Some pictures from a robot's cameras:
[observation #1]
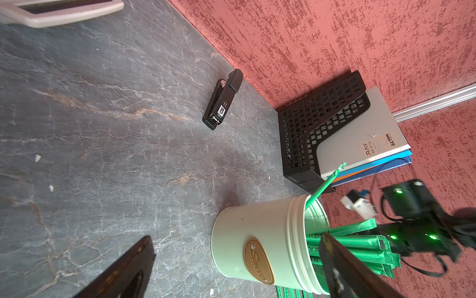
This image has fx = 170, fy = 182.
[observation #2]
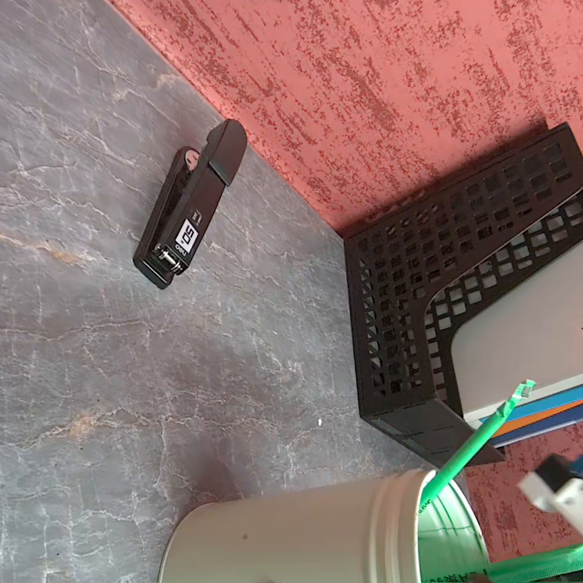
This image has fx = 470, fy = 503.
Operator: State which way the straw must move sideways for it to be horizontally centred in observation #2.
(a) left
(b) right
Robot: (a)
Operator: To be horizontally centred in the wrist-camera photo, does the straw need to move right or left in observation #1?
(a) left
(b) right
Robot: (a)
